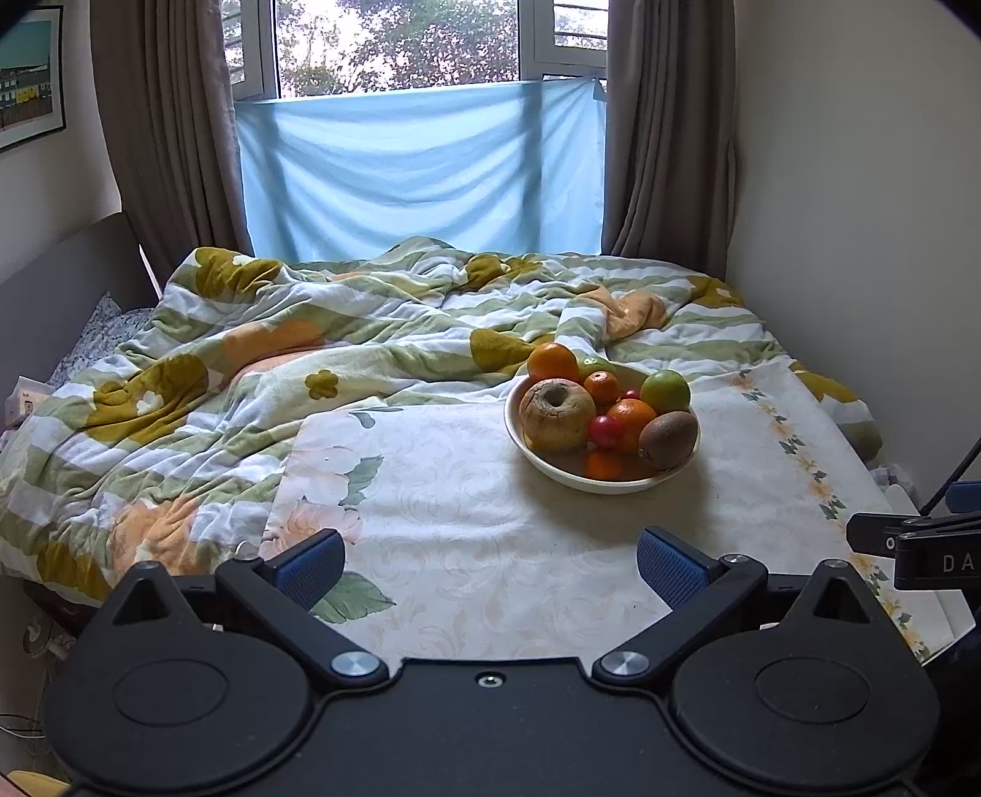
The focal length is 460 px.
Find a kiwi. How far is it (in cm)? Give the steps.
Position in the image: (666, 444)
Edge pixels: (668, 412), (668, 469)
Span in pixels = 469 - 412 = 57 px
Actual span ≈ 4.8 cm
Distance = focal length · actual span / span in pixels = 460 · 4.8 / 57 = 38.7 cm
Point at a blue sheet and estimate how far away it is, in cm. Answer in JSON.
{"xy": [498, 167], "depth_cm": 138.7}
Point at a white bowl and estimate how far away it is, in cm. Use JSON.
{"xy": [577, 480], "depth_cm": 37.3}
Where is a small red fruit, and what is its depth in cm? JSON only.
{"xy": [604, 430], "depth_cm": 39.0}
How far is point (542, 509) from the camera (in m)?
0.394
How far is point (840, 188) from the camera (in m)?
0.740
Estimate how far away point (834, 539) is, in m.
0.342
